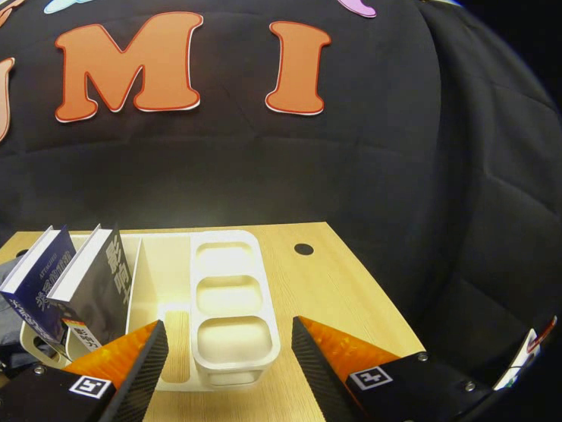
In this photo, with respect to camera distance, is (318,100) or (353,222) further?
(353,222)

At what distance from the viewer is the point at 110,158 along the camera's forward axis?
473 millimetres

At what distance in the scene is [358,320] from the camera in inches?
17.34

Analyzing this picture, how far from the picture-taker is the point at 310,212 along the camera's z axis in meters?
0.781

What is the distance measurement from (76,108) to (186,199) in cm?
40.8

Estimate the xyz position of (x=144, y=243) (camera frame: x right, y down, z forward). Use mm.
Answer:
(-214, 58, 337)

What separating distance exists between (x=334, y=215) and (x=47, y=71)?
967mm

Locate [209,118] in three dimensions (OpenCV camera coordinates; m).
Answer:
(-0.150, -0.241, 0.500)

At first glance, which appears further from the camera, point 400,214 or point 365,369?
point 400,214

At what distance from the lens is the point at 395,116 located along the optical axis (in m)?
0.634

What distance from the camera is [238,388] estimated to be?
283 mm

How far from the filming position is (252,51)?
42.5 cm

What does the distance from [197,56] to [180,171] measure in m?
0.326

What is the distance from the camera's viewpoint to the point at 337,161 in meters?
0.679

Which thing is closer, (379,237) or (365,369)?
(365,369)

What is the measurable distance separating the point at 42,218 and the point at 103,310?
598mm

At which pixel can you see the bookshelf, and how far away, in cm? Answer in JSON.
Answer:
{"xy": [233, 300], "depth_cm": 28.7}

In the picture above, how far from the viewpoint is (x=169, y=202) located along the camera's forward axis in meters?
0.606
